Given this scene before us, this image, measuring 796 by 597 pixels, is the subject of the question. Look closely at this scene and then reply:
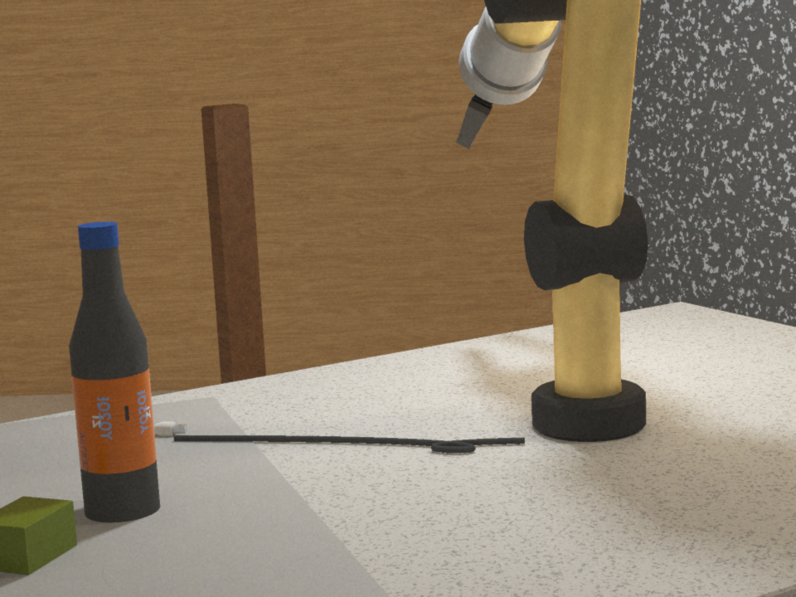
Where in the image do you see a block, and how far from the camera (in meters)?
(35,533), 1.057 meters

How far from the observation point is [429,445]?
131.2 cm

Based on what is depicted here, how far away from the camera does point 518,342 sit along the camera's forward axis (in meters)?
1.697

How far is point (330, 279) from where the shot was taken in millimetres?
4798

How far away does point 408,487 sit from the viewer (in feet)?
3.961

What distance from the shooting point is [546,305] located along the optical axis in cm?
477.6

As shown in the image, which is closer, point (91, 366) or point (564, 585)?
point (564, 585)

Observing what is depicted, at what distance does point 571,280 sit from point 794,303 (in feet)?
3.075

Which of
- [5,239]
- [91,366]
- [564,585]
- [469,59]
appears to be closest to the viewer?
[564,585]

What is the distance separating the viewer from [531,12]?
4.182ft

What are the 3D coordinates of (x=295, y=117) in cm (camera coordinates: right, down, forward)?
(-32.6, -57.7, 470.1)

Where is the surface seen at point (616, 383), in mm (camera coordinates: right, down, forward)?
(196, 76, 1325)

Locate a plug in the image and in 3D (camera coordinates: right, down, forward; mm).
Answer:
(169,429), at (-213, 122, 1378)

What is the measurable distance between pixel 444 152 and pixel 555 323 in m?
3.407

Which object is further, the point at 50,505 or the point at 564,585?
the point at 50,505

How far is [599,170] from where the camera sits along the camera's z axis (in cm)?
125.9

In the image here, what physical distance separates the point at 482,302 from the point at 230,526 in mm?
3680

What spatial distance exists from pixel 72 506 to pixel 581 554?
37.8cm

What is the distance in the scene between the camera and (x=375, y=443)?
4.353 feet
